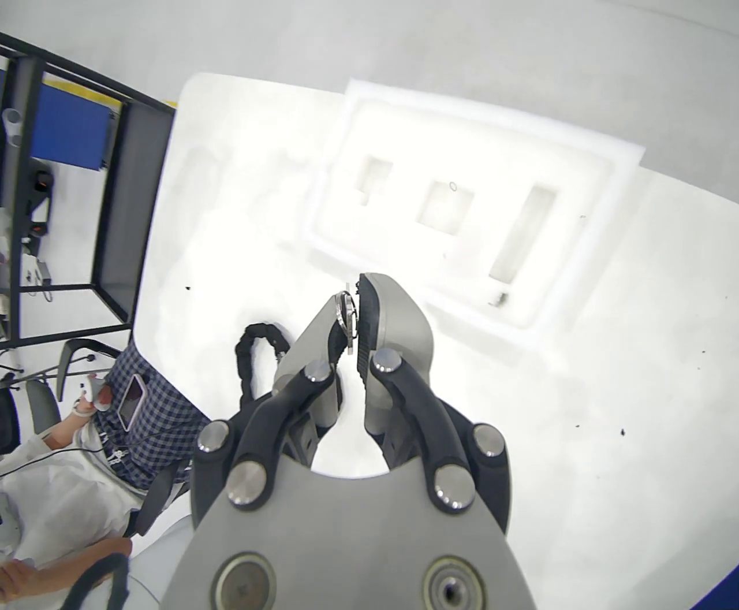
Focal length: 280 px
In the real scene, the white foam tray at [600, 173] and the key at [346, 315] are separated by 282 millimeters, point to point.
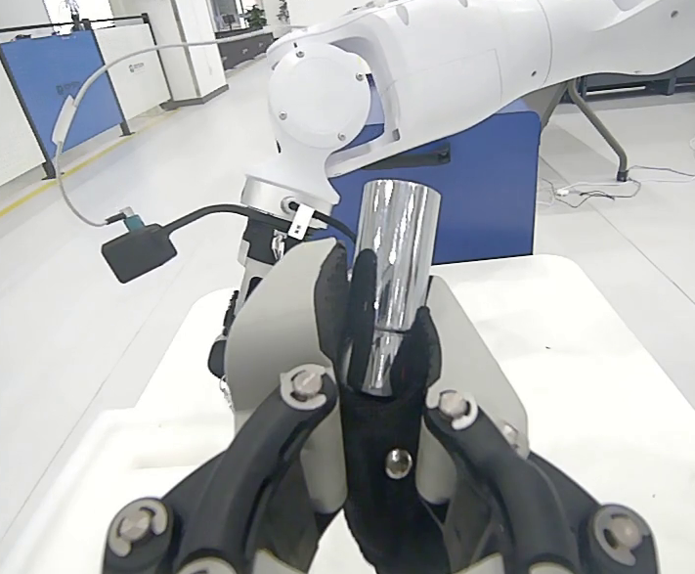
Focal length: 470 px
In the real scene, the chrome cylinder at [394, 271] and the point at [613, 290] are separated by 1828 millimeters, point to point.
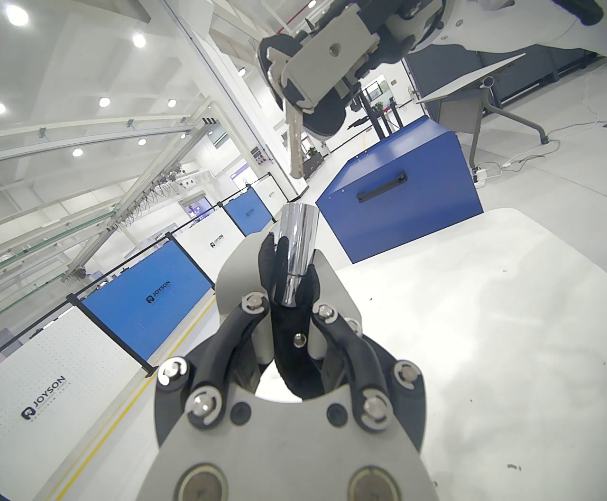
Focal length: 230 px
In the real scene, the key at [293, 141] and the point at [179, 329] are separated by 4095 millimeters, point to point.
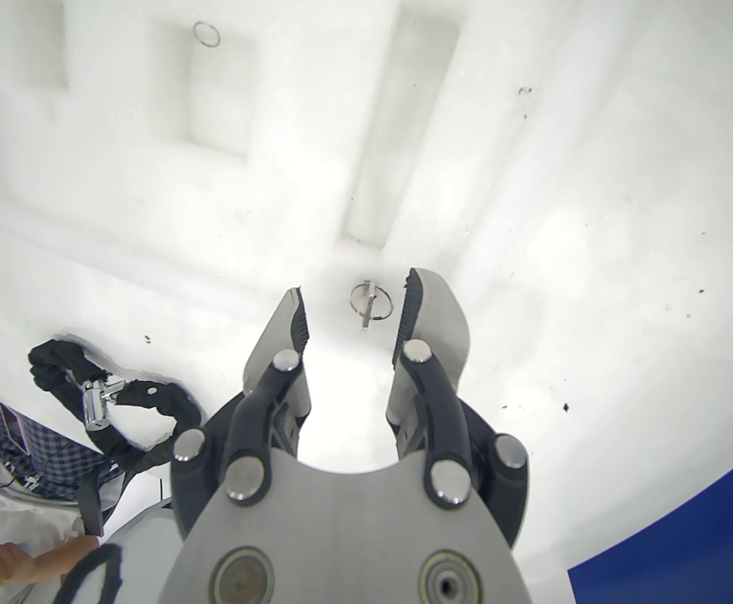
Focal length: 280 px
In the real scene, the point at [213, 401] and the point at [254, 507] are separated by 249 millimeters, point to point.
